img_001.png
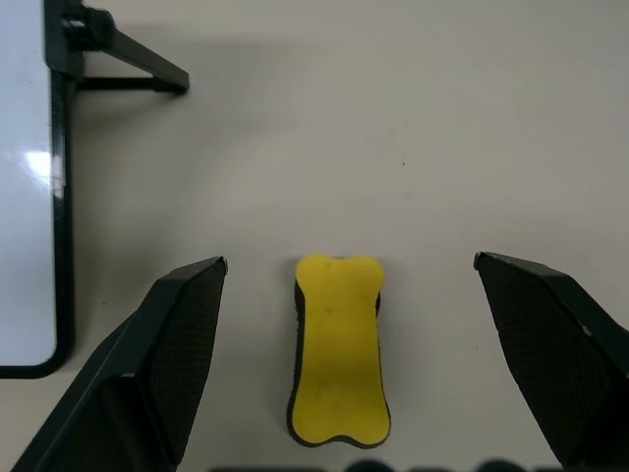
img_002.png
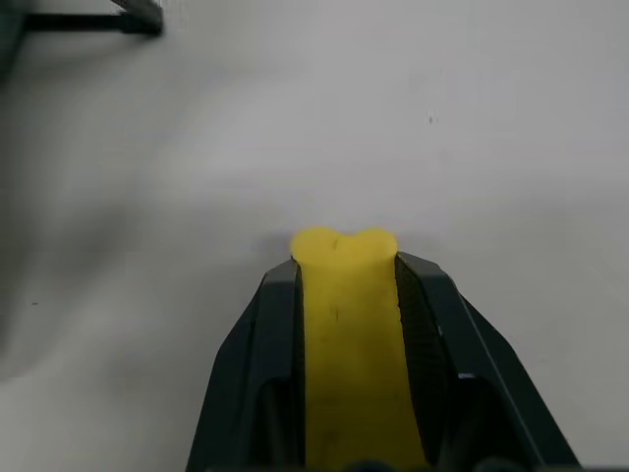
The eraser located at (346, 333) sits 90 mm from the camera.
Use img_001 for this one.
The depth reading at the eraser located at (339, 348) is 139 mm.
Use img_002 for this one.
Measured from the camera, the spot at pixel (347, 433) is 79 mm away.
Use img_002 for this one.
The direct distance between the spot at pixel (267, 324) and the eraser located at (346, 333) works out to 28 mm.
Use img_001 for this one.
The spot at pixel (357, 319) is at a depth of 143 mm.
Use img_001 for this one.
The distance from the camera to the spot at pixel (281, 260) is 163 mm.
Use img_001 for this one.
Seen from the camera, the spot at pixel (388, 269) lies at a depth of 163 mm.
